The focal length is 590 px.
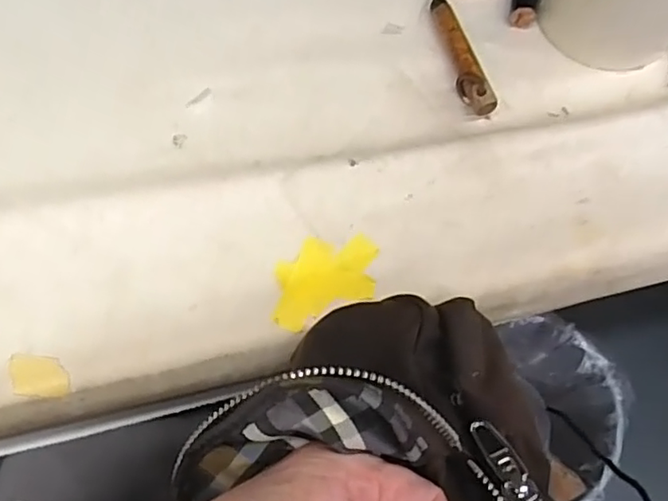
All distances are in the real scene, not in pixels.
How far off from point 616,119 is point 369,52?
0.130 meters

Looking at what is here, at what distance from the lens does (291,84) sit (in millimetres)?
318

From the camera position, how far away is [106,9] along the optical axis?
326 millimetres

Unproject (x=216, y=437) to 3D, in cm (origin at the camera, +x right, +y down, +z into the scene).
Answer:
(-3.7, 5.9, 18.2)

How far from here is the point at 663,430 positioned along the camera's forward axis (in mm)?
939

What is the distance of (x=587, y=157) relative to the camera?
316 millimetres

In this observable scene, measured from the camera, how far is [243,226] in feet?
0.938

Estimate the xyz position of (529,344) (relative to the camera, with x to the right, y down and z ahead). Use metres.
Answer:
(0.245, 0.120, 0.758)

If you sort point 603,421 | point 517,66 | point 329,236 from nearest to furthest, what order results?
1. point 329,236
2. point 517,66
3. point 603,421

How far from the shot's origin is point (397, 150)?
303mm

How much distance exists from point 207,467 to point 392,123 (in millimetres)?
198

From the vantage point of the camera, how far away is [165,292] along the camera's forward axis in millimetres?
272

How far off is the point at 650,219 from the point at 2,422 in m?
0.319

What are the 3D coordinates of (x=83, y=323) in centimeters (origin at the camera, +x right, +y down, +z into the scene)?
(-11.4, 3.3, 26.2)

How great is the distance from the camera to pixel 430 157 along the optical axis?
0.302 meters

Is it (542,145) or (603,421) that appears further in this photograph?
(603,421)

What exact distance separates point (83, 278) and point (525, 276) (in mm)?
208

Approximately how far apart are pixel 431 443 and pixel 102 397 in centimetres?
15.5

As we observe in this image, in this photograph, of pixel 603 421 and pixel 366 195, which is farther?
pixel 603 421

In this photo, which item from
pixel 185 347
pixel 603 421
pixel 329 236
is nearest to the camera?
pixel 185 347

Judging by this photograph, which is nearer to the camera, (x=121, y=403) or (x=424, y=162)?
(x=121, y=403)

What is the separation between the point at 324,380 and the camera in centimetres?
17.6

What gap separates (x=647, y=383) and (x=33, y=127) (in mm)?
951
